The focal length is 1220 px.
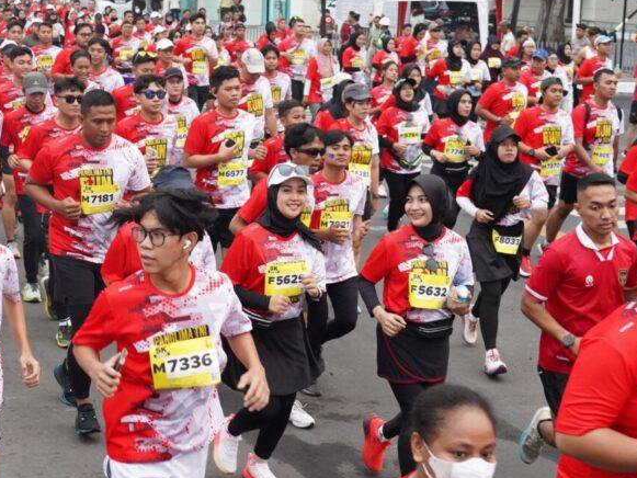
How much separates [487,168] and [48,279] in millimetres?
3739

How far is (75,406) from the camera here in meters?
7.86

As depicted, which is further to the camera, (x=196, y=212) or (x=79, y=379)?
(x=79, y=379)

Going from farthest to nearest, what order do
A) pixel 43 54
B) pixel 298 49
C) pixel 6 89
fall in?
pixel 298 49, pixel 43 54, pixel 6 89

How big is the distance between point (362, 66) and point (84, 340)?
17.5m

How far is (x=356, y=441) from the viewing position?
25.0 feet

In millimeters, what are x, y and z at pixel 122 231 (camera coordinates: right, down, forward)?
(-970, -35, 5971)

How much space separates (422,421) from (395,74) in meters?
11.8

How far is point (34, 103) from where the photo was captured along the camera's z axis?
1059 centimetres

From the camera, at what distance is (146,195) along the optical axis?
4776 millimetres

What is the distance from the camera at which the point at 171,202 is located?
463 centimetres

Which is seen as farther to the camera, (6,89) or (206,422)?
(6,89)

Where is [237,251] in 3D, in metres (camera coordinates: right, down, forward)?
(-0.45, 0.07, 6.71)

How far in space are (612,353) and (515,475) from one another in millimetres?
3426

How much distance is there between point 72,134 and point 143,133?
182 cm

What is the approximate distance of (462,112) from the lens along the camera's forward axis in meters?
11.7

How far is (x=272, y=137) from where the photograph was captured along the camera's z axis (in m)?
12.1

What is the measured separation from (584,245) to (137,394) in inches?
103

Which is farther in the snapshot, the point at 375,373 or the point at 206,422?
the point at 375,373

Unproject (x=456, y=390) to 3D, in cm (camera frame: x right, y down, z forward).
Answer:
(38, 41, 334)

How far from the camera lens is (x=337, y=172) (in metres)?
7.82

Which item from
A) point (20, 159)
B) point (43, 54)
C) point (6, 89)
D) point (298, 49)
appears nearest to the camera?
point (20, 159)

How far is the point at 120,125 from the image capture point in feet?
33.0
